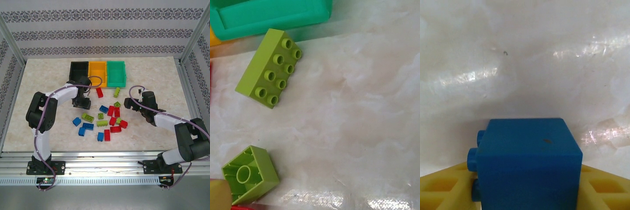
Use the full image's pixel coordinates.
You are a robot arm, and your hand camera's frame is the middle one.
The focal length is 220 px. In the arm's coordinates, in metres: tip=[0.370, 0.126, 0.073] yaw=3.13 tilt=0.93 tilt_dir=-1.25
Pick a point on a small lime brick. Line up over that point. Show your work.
Small lime brick: at (251, 174)
Spot straight below the gripper: (370, 195)
Error right in the image ≈ -0.082 m
Error up in the image ≈ 0.015 m
Image right, in the arm's axes = (cos(yaw), sin(yaw)) = (cos(3.13), sin(3.13)) = (-1.000, 0.012)
Image up, in the arm's axes = (-sin(yaw), cos(yaw)) = (-0.012, -1.000)
Move = error right * image right + error up * image up = -0.082 * (-1.000, 0.012) + 0.015 * (-0.012, -1.000) = (0.082, -0.016) m
Target = tip + move = (0.370, 0.126) + (0.082, -0.016) = (0.452, 0.110) m
Length of the move = sqrt(0.082^2 + (-0.016)^2) = 0.084 m
Lined up before the move (within 0.02 m)? 0.084 >= 0.02, so no
